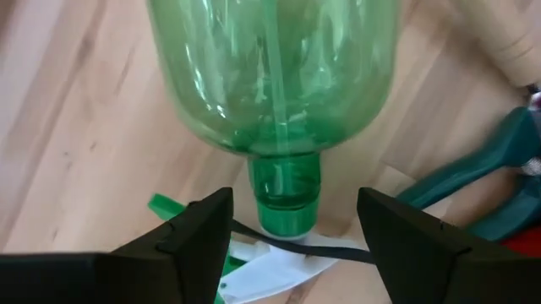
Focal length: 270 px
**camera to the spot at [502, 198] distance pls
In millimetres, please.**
Its depth is about 147 millimeters.

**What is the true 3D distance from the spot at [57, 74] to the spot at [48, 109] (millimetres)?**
22 millimeters or so.

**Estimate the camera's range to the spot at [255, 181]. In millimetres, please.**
I'd say 120 millimeters.

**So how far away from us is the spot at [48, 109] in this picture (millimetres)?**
Its depth is about 165 millimeters.

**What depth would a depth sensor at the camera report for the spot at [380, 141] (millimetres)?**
The spot at [380, 141] sits about 151 millimeters away.

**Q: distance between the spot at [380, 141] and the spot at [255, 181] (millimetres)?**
The distance is about 76 millimeters.

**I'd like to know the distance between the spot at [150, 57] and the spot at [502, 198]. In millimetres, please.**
That's roughly 211 millimeters.

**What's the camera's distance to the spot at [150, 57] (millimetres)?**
It's 157 millimeters away.

